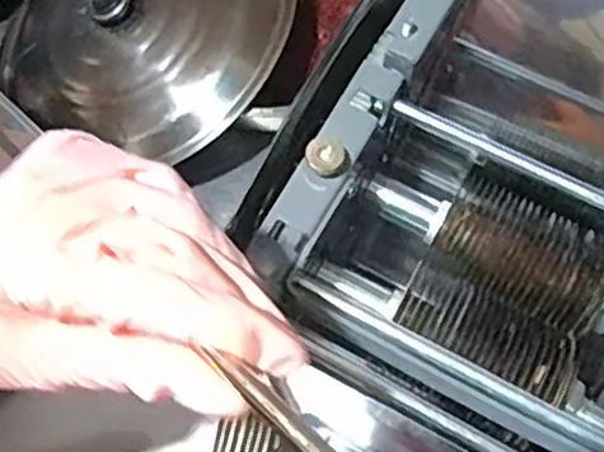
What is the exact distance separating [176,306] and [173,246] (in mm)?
18

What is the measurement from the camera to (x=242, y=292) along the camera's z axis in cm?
24.3

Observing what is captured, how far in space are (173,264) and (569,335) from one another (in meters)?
0.259

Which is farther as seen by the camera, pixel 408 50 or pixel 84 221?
pixel 408 50

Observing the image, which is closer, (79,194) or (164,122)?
(79,194)

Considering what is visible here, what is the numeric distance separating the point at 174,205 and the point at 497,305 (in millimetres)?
225

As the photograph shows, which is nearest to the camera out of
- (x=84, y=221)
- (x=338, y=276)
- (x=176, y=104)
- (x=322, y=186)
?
(x=84, y=221)

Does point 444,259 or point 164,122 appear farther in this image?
point 164,122

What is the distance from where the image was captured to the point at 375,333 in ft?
1.221

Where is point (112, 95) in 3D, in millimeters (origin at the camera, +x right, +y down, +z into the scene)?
(-164, -113, 658)

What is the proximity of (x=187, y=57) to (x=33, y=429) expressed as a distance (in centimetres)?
45.2

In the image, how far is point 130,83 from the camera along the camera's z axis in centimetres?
66.2

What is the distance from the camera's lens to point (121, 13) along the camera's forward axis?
26.29 inches

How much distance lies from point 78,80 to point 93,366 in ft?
1.708

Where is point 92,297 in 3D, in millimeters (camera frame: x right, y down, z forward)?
(-60, 21, 219)

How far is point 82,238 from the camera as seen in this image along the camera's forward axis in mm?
219

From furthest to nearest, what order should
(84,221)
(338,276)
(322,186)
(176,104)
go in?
(176,104) → (338,276) → (322,186) → (84,221)

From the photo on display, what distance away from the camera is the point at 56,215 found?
22.4cm

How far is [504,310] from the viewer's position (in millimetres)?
415

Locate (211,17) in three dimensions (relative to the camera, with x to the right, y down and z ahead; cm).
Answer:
(-7.8, -18.2, 66.2)

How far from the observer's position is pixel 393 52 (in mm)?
412

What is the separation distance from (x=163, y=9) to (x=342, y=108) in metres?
0.327

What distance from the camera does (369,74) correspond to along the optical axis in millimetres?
413
